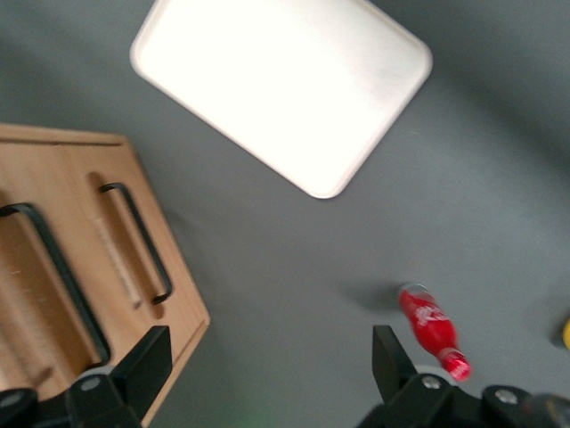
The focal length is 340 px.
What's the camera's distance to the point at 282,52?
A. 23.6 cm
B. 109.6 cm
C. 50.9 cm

C

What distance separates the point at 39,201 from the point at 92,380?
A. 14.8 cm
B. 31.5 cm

B

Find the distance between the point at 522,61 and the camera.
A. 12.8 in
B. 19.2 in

B

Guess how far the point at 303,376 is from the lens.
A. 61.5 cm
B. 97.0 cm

A

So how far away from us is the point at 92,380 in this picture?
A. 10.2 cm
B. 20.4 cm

A

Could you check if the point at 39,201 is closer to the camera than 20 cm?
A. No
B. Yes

A

